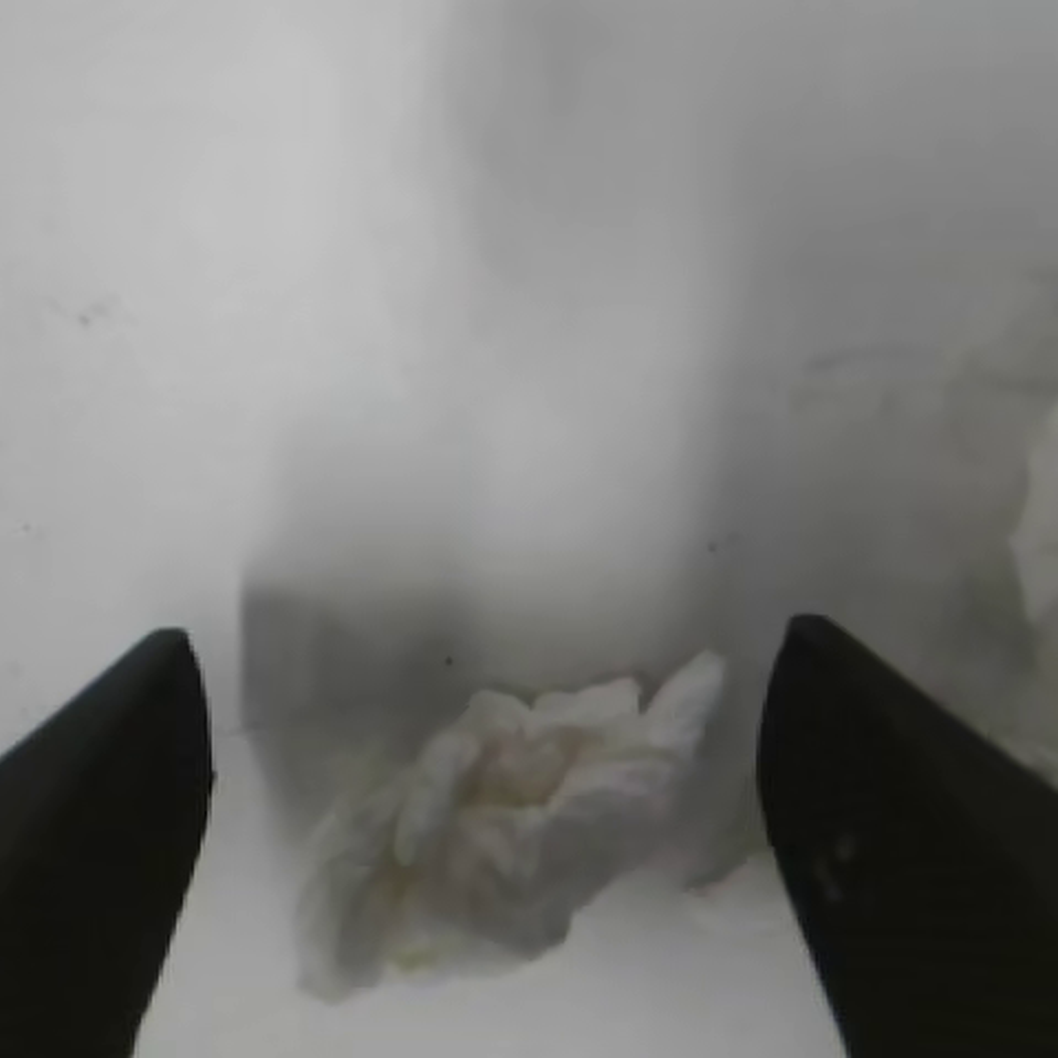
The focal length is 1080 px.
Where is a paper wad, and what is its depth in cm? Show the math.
Pixel: (505, 827)
Edges: (309, 864), (684, 786)
Apparent size = √((684 − 309)² + (864 − 786)²) = 383 px
Real size ≈ 4.7 cm
Distance from the camera = focal length × real size / apparent size = 1080 × 4.7 / 383 = 13.3 cm
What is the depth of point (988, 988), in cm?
7.3
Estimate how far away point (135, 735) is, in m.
0.099
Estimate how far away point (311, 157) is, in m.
0.109
